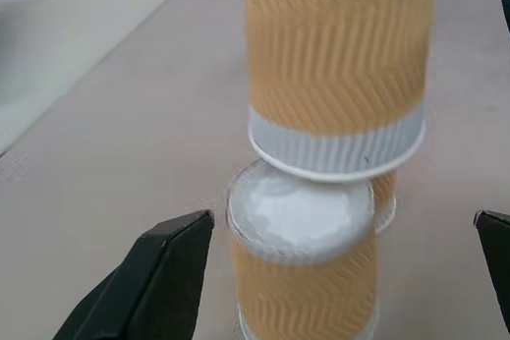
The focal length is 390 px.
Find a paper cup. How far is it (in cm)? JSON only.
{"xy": [303, 233], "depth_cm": 12.5}
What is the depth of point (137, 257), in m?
0.071
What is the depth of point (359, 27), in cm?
9.9
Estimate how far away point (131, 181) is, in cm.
26.0
